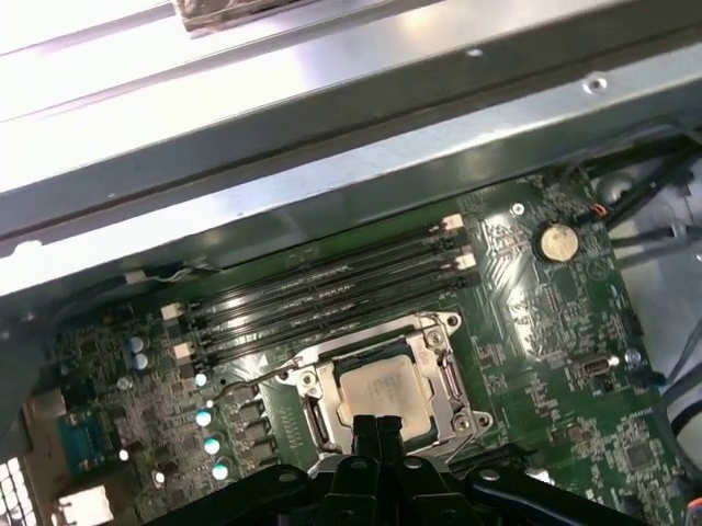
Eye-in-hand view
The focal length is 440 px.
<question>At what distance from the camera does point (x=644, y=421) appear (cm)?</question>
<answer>I'd estimate 23.2 cm.</answer>
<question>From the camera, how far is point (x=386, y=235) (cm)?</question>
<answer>The camera is 23.1 cm from point (x=386, y=235).</answer>
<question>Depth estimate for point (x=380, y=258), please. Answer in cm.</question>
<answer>About 23.1 cm from the camera.</answer>
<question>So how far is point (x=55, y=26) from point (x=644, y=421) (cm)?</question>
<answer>Somewhere around 40.7 cm.</answer>
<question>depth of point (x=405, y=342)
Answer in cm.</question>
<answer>Looks like 22.6 cm.</answer>
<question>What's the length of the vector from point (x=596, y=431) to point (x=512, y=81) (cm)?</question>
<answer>Straight line: 21.7 cm.</answer>
